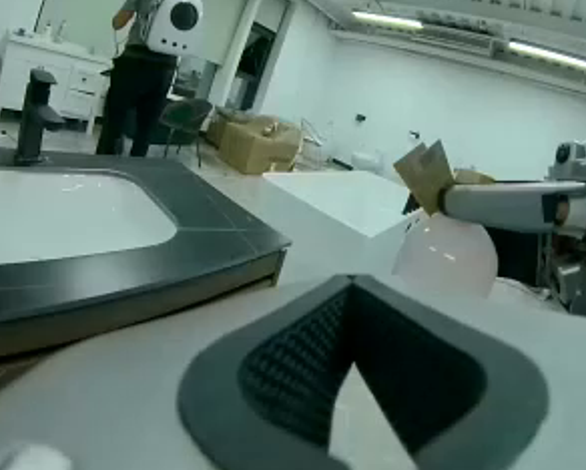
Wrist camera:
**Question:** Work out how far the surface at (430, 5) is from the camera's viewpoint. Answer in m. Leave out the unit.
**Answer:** 2.64

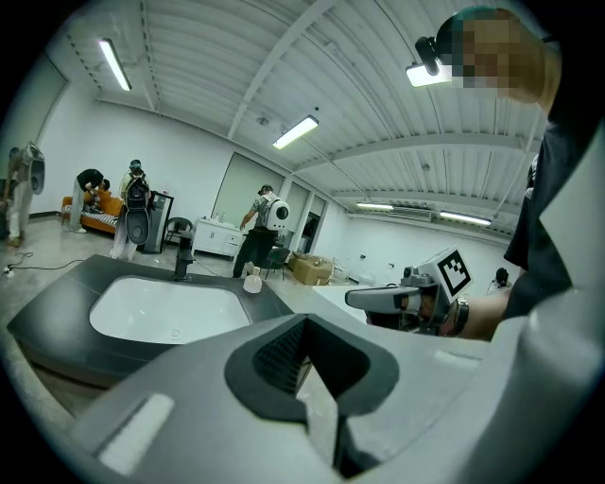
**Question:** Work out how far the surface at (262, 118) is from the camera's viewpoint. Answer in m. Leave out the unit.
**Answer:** 1.65

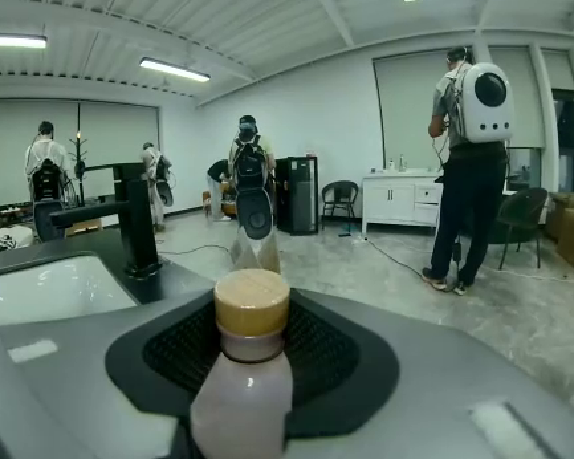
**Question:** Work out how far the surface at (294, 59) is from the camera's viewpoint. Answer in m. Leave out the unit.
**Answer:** 2.59

